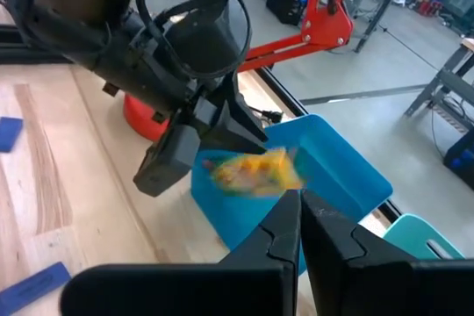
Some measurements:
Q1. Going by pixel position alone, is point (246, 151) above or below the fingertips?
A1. above

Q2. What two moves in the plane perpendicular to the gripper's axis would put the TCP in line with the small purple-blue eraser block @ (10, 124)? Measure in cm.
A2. 32.5 centimeters left, then 2.5 centimeters down

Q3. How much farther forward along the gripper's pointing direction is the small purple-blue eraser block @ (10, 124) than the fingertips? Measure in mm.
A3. 232 millimeters

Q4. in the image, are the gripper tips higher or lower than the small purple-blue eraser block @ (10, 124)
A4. lower

